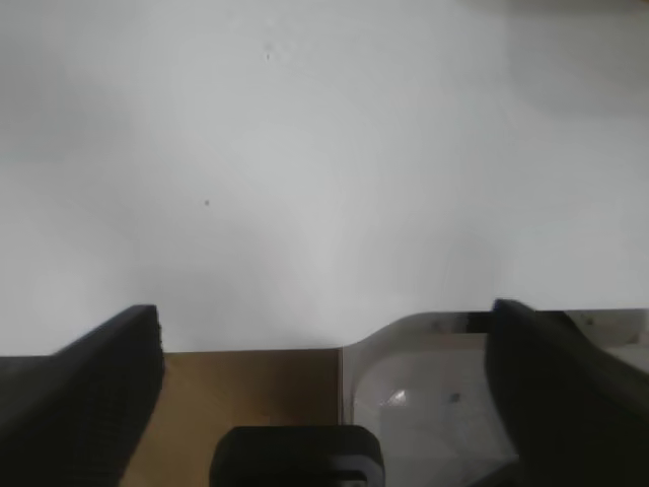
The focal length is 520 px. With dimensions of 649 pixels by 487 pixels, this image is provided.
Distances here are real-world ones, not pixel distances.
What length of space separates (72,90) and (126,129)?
3.4 centimetres

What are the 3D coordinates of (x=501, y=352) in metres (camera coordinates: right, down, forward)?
(0.038, 0.027, 0.116)

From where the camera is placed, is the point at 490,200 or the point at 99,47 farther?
the point at 490,200

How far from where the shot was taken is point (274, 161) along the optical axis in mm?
304

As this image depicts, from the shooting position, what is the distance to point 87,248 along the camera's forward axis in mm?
311

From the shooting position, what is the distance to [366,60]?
292 mm

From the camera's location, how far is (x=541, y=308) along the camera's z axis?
1.101 feet

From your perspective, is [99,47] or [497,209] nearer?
[99,47]

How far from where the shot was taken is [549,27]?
0.293 meters

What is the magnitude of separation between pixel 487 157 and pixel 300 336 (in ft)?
0.519

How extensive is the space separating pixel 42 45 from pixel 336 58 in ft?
0.518

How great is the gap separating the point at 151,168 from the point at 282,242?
0.086 metres

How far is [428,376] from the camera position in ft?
1.105

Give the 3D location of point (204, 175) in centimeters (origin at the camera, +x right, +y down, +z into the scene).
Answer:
(-7.3, -3.1, 30.4)

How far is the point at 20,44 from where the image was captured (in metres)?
0.282

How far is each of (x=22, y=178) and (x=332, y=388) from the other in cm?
22.7

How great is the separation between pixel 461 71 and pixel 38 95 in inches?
9.24

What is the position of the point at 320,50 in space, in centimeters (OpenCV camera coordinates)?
(-0.5, -9.9, 29.0)

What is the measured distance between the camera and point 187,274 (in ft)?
1.042

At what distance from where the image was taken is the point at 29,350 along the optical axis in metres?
0.325

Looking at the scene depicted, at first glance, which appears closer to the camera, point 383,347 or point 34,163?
point 34,163
